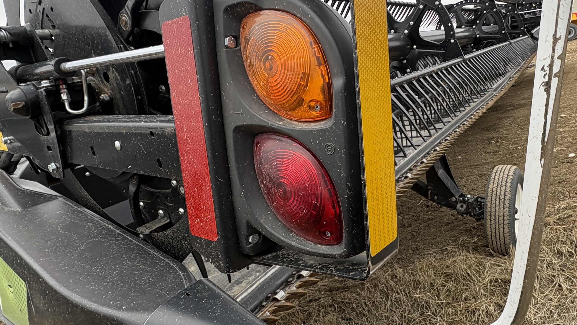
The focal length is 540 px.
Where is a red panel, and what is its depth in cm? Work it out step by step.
Position in the image: (190, 126)
Opposite edges: (175, 19), (205, 238)
Span in the image = sqrt((205 - 175)^2 + (238 - 19)^2) = 221 px
Actual span: about 20.6 cm
Distance = focal length * actual span / span in the image = 540 * 20.6 / 221 = 50.3 cm
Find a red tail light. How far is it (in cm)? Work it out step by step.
Position in the image: (298, 189)
Opposite edges: (261, 134), (334, 244)
Span in the image = sqrt((334 - 261)^2 + (244 - 134)^2) = 132 px
Actual span: about 11.9 cm
Distance = focal length * actual span / span in the image = 540 * 11.9 / 132 = 48.7 cm
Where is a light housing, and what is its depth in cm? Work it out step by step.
Position in the image: (286, 65)
Opposite edges: (254, 12), (319, 120)
Span in the image = sqrt((319 - 254)^2 + (120 - 12)^2) = 126 px
Actual span: about 10.6 cm
Distance = focal length * actual span / span in the image = 540 * 10.6 / 126 = 45.4 cm
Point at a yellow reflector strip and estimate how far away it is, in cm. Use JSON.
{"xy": [376, 112], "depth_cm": 45.0}
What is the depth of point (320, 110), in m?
0.45
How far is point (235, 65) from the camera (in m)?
0.48
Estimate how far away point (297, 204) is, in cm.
48.7
